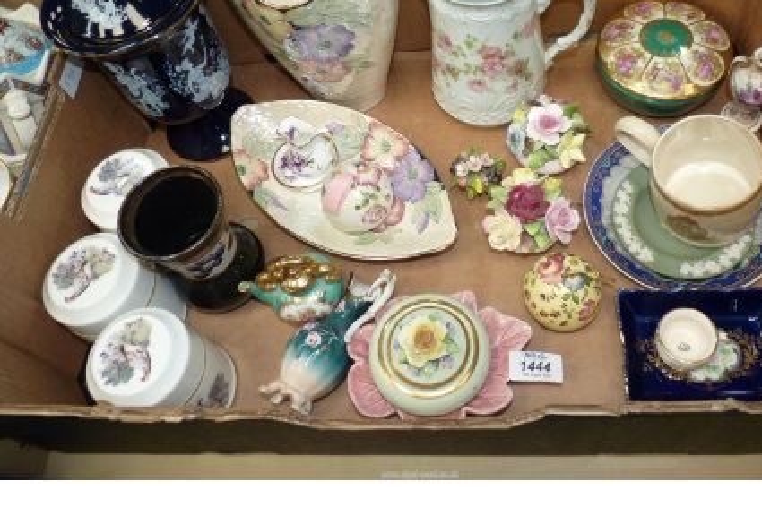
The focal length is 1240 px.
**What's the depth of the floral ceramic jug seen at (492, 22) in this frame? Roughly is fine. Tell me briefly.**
Close to 0.94 m.

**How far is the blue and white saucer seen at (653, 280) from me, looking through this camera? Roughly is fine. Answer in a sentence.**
Its depth is about 0.94 m.

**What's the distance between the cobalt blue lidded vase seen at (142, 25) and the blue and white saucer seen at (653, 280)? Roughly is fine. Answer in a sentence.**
The distance is about 0.43 m.

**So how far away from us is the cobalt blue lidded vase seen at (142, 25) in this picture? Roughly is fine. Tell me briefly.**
0.92 m, roughly.

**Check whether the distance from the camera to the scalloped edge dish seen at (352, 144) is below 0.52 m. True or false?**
false

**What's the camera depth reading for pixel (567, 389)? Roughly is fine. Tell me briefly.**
Depth: 0.93 m.

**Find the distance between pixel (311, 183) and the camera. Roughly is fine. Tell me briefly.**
About 1.00 m.

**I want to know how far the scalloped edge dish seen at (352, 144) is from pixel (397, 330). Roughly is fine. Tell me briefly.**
Just about 0.20 m.

